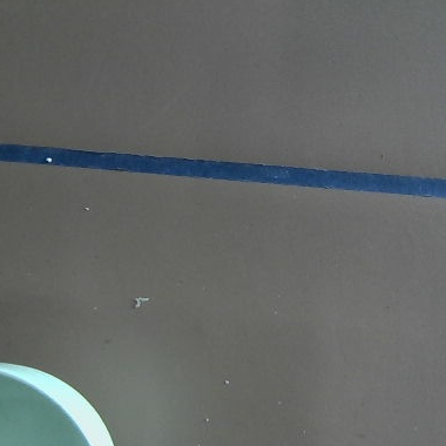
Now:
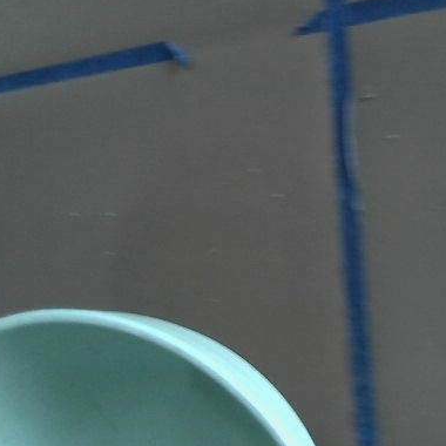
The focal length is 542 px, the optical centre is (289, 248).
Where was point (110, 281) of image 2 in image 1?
out of view
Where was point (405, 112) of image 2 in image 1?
out of view
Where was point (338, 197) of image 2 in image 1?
out of view
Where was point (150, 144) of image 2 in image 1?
out of view
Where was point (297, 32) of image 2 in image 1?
out of view
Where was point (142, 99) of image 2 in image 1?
out of view
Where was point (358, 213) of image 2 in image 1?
out of view
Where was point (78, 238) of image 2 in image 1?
out of view
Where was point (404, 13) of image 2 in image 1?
out of view
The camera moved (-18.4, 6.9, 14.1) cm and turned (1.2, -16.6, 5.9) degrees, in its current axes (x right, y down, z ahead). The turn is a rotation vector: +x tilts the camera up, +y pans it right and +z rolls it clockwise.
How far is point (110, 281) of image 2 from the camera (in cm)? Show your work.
In image 1: out of view, so can't triangulate
Depth by eye: about 28.8 cm
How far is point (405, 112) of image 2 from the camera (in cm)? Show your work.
In image 1: out of view, so can't triangulate
Depth by eye: about 23.0 cm
